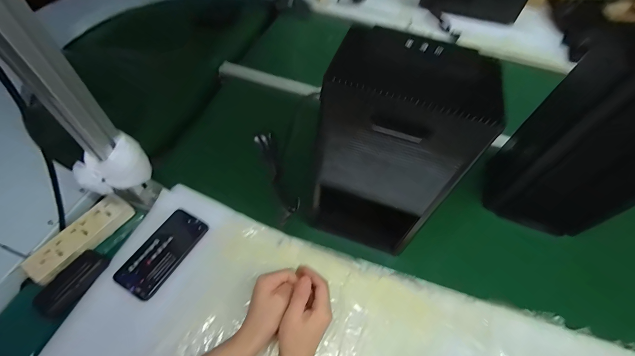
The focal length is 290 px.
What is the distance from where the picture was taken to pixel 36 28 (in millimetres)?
339

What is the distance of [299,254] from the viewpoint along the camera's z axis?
0.541 m

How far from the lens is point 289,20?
1.093m

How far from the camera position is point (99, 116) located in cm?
44.2

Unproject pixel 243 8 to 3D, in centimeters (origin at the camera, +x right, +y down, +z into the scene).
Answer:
(-25.9, -59.4, 102.4)

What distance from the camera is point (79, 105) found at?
422 millimetres

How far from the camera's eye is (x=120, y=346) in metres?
0.432

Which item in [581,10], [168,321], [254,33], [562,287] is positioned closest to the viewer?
[168,321]

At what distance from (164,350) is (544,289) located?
0.669 metres

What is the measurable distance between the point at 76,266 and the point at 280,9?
3.189 feet

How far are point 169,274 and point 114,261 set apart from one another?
10.1cm

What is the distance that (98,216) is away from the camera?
21.34 inches

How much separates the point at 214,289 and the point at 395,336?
309 mm

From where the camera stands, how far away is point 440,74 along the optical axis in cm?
30.8

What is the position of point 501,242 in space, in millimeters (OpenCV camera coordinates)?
(406, 143, 646)

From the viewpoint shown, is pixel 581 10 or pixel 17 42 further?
pixel 581 10

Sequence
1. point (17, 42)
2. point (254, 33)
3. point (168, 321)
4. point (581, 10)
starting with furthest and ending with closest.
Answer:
point (581, 10)
point (254, 33)
point (168, 321)
point (17, 42)

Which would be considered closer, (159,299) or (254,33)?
(159,299)

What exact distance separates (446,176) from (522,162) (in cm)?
30.0

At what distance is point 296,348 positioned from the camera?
1.298ft

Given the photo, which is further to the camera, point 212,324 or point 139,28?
point 139,28

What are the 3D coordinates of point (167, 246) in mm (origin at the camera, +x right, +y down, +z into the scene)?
(-266, 122, 521)

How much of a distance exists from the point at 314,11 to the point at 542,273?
108.7 cm
